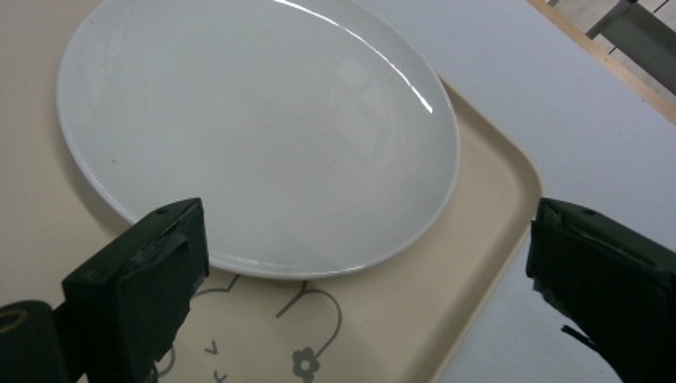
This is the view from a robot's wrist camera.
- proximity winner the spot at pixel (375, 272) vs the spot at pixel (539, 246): The spot at pixel (539, 246).
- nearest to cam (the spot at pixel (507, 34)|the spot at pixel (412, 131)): The spot at pixel (412, 131).
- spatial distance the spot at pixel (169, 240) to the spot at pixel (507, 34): 15 inches.
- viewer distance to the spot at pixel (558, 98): 12 inches.
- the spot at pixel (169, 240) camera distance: 3 inches.
